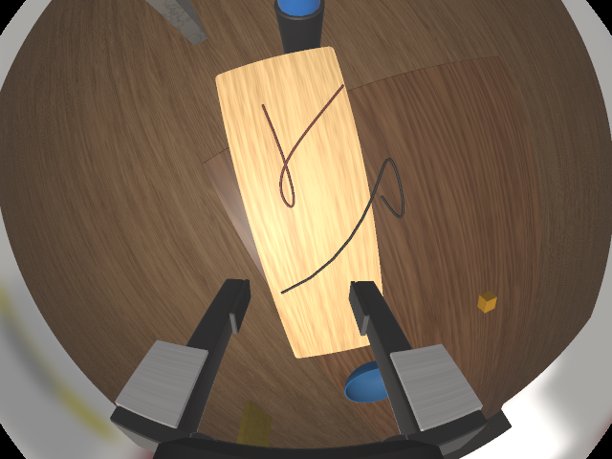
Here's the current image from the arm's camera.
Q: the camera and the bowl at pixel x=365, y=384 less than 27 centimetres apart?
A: no
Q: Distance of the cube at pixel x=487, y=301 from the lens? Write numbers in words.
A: thirty-nine centimetres
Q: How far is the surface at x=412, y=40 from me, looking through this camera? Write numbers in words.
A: eighty-four centimetres
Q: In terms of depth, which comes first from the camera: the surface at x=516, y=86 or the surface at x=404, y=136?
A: the surface at x=404, y=136
